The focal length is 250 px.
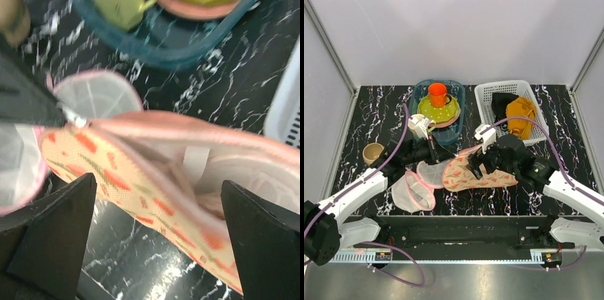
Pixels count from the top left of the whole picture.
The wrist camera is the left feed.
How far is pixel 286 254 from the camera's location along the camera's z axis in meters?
0.071

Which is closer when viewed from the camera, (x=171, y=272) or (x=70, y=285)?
(x=70, y=285)

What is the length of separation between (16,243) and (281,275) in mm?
80

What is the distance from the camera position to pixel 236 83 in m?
0.374

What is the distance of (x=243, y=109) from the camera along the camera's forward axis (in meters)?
0.362

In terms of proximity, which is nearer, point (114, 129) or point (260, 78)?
point (114, 129)

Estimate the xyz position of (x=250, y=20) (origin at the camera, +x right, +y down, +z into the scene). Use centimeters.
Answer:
(16.5, -21.2, 39.6)

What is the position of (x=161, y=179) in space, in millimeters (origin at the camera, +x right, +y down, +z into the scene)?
(9, 22, 179)

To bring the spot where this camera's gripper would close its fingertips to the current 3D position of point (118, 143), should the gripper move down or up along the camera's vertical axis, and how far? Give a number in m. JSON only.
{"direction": "up", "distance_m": 0.025}

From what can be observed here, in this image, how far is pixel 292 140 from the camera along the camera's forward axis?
1.095 feet

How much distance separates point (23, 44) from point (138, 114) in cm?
37.4

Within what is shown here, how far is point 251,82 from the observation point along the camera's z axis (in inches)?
14.58

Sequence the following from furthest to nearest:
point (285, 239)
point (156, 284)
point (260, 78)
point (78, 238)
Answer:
point (260, 78)
point (156, 284)
point (78, 238)
point (285, 239)

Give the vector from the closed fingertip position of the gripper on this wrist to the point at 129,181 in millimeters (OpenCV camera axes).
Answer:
(-20, 4, 46)

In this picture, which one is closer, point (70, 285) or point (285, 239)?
point (285, 239)

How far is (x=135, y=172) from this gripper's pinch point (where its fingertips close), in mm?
38

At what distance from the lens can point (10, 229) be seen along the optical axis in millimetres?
74

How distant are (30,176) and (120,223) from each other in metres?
0.150

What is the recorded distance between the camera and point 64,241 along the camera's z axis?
4.01 inches

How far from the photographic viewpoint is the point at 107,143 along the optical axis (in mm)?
185

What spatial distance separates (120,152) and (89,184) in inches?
1.89

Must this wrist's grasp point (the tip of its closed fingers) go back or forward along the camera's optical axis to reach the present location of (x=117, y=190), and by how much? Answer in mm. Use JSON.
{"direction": "forward", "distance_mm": 68}

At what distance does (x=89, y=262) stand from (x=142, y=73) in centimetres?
30.0

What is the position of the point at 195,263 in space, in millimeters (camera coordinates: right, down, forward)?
(62, 152, 323)

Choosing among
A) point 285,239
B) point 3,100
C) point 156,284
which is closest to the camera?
point 285,239

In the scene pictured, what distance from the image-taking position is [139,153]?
192 mm

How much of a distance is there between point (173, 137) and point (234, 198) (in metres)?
0.073
